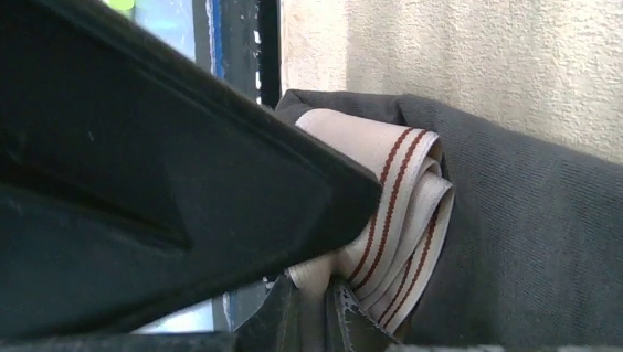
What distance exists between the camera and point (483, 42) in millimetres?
104

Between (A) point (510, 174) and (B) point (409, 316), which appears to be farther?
(B) point (409, 316)

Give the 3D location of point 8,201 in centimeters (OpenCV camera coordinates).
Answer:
(-3.8, 0.3, 6.0)

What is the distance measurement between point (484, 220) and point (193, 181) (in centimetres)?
6.6

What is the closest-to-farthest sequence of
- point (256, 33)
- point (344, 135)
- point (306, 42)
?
1. point (344, 135)
2. point (306, 42)
3. point (256, 33)

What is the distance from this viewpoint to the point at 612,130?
0.264ft

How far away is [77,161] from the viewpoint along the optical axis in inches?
2.58

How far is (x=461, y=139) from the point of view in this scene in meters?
0.111

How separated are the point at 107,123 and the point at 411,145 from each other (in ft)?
0.230

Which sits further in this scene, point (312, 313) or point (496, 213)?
point (312, 313)

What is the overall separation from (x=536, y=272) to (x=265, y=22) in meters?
0.172

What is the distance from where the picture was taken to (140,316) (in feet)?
0.249

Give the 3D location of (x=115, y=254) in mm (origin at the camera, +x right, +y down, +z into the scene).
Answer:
(-29, 11, 71)

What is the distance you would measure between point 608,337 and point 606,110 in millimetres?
41

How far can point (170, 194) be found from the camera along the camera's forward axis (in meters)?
0.072

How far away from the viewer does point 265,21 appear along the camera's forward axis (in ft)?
0.739

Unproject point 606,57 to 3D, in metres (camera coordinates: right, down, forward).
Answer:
(0.050, -0.020, 0.079)

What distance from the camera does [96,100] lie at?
6.3 centimetres

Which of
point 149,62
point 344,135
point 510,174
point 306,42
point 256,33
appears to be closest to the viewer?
point 149,62

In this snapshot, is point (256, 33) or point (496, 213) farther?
point (256, 33)

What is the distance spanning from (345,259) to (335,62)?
0.075 m

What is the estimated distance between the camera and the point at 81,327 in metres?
0.073

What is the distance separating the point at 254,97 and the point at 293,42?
0.162 feet
